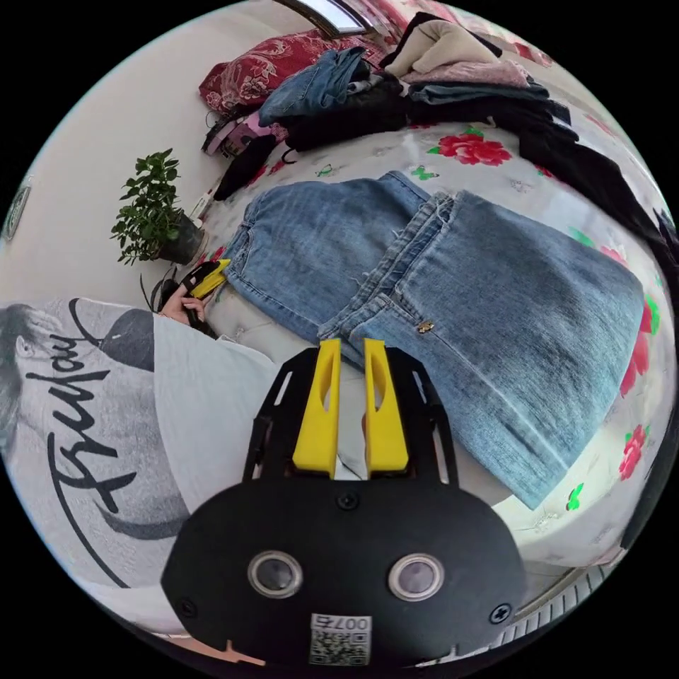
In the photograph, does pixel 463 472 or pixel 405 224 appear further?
pixel 405 224

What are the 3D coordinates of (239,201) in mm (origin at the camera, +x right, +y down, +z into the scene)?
(-419, -589, 618)

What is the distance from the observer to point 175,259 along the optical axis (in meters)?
0.623

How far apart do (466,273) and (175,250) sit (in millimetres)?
956

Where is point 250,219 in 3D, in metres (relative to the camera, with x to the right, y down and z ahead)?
(-0.228, -0.313, 0.400)

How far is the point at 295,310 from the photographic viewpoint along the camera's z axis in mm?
331

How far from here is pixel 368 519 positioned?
0.130 ft

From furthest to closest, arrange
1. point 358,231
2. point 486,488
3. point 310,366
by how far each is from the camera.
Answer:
1. point 358,231
2. point 486,488
3. point 310,366

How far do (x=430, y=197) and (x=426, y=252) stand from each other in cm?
11.6

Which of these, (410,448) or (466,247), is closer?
(410,448)

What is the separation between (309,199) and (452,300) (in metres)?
0.322

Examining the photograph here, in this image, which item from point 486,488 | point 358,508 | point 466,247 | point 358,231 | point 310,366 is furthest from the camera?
point 358,231

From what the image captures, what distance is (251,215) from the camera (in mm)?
396

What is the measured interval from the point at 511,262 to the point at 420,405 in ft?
0.803

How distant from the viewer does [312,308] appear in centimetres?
31.5

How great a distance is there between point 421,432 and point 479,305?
0.201 meters

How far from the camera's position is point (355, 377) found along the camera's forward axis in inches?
10.23

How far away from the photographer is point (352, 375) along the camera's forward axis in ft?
0.858

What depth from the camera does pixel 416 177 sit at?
0.280m

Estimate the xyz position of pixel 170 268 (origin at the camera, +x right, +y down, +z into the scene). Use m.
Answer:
(-1.061, -0.485, 0.900)

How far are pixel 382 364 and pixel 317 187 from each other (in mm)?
395

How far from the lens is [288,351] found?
1.077 ft

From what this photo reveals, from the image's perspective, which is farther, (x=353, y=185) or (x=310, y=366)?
(x=353, y=185)
